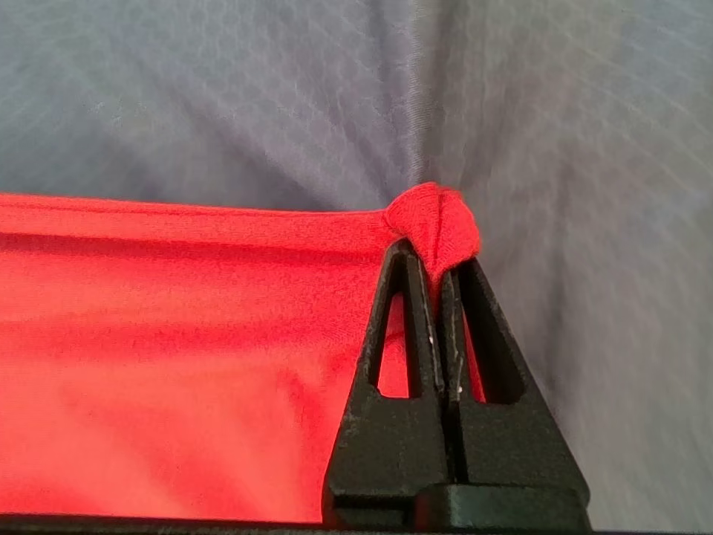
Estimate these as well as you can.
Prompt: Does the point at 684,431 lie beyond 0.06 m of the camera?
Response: yes

